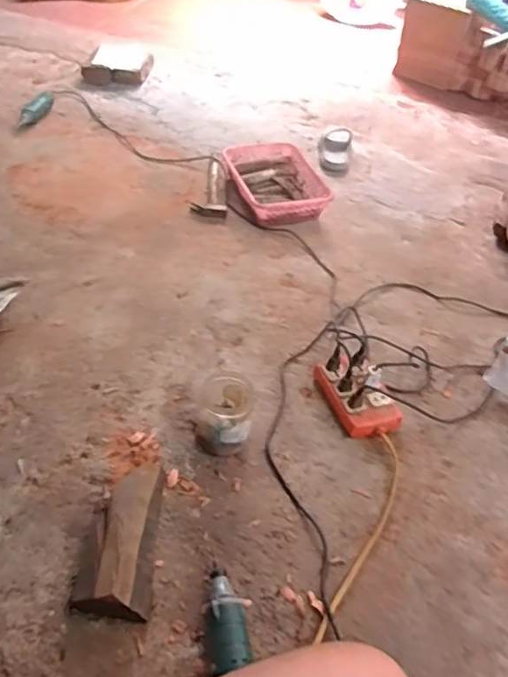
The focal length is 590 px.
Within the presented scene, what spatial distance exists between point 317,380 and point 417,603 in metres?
0.411

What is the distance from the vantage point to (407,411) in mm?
1135

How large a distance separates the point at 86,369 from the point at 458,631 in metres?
0.736

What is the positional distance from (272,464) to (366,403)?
0.209 m

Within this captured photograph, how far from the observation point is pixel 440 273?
4.804 feet

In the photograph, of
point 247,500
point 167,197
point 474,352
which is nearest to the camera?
point 247,500

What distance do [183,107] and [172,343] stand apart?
3.390ft

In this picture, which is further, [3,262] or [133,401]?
[3,262]

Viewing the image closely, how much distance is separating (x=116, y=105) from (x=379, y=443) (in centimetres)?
140.3

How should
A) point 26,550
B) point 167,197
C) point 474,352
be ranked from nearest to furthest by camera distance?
point 26,550 < point 474,352 < point 167,197

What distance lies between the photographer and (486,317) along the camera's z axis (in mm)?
1351

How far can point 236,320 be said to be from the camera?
126.2 cm

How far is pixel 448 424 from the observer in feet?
3.688

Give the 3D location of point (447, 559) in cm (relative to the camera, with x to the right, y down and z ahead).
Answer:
(28.8, 33.0, 92.3)

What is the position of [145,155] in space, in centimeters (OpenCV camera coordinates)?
(-31.7, -53.9, 169.9)

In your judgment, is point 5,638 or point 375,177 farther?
point 375,177

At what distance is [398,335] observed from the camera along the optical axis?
128.7 centimetres

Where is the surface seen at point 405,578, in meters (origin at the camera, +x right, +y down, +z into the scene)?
(0.222, 0.352, 0.902)

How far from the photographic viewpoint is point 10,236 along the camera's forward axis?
1.360 metres

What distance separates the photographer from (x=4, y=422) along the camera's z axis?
3.243 ft

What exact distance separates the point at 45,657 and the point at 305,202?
1129mm

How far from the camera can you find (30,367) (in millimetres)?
1085

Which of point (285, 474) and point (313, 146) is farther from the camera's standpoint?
point (313, 146)
